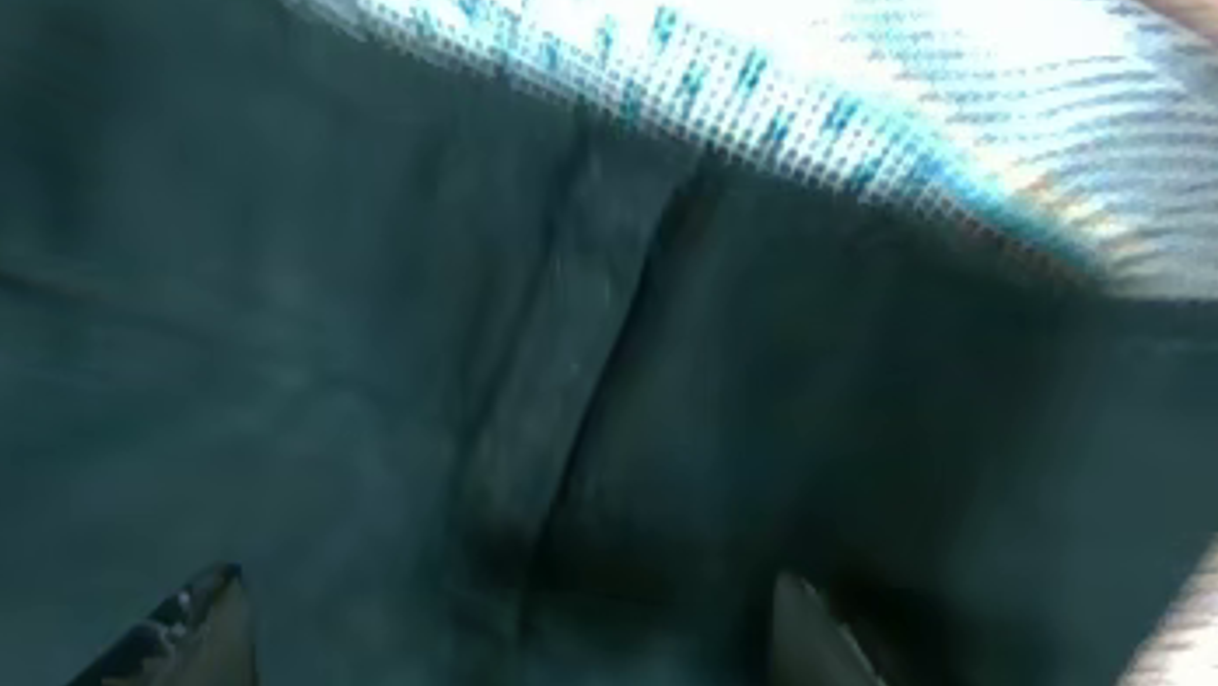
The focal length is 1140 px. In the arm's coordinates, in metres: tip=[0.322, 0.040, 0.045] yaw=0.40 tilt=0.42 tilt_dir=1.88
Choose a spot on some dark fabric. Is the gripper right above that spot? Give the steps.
Dark fabric: at (8, 285)
Where the gripper would land: (521, 456)
Offset right in the image ≈ -0.071 m
Offset up in the image ≈ 0.024 m
Image right, in the arm's axes = (cos(yaw), sin(yaw)) = (cos(0.40), sin(0.40)) = (0.921, 0.389)
Image up, in the arm's axes = (-sin(yaw), cos(yaw)) = (-0.389, 0.921)
Move = offset right × image right + offset up × image up = -0.071 × (0.921, 0.389) + 0.024 × (-0.389, 0.921) = (-0.075, -0.006) m
Goal = tip + move = (0.322, 0.040) + (-0.075, -0.006) = (0.247, 0.034) m
Distance to move = √((-0.075)² + (-0.006)²) = 0.075 m
Lined up (within 0.02 m)? 0.075 ≥ 0.02, so no
